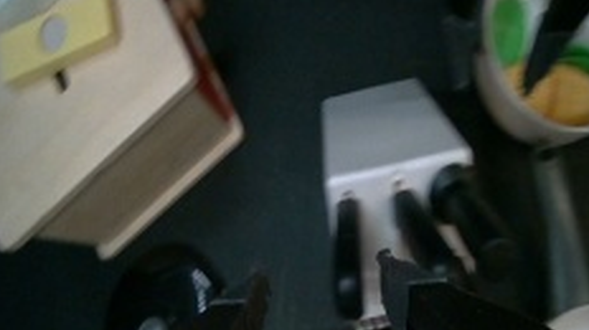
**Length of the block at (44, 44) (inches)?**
2.7 inches.

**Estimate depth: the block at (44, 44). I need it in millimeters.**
217 millimeters.

